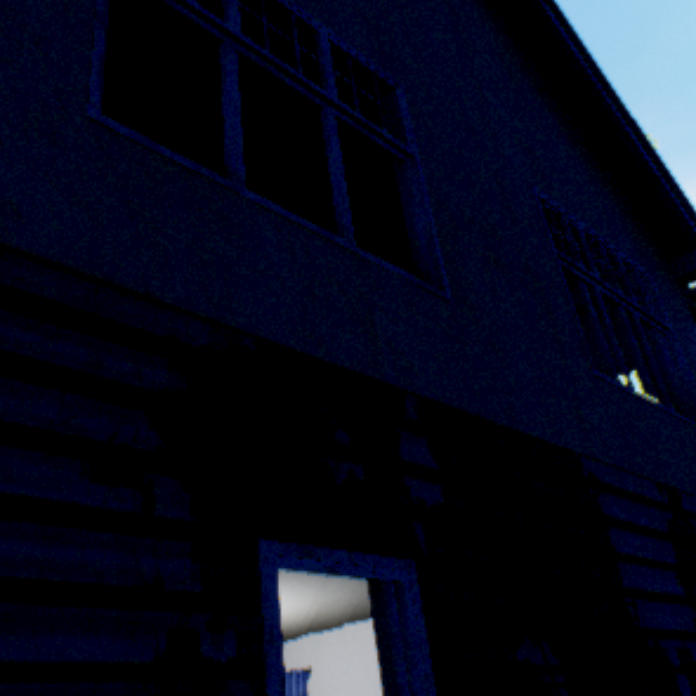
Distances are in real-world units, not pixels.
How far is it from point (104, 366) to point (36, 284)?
0.41m

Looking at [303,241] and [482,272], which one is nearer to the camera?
[303,241]

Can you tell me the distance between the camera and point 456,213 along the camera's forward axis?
597cm

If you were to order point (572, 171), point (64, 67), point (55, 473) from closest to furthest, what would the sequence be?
point (55, 473)
point (64, 67)
point (572, 171)

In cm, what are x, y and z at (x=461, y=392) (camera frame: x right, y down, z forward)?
(69, 25, 492)

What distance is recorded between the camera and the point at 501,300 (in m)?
5.96

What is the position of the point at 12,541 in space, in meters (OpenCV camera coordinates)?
(-1.05, 0.59, 2.36)

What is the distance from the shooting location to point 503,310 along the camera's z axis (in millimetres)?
5920

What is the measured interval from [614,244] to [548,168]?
4.52 feet

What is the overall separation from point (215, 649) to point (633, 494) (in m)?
4.48

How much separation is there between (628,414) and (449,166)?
274 cm

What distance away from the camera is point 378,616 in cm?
1121

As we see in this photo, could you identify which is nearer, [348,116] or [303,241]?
[303,241]

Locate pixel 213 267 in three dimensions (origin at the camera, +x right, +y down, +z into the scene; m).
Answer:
(-0.64, -0.39, 3.53)

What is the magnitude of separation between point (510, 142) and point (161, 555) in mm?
6180

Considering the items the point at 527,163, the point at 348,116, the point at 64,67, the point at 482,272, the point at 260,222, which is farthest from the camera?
the point at 527,163

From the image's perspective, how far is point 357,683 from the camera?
12.3 m

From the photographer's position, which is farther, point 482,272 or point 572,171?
point 572,171

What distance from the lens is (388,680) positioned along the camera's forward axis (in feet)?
39.3

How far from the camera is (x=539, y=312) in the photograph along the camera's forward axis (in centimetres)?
645

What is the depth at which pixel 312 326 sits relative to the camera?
3966 mm

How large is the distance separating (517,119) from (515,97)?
1.45 ft

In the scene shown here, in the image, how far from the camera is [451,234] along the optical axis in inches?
226
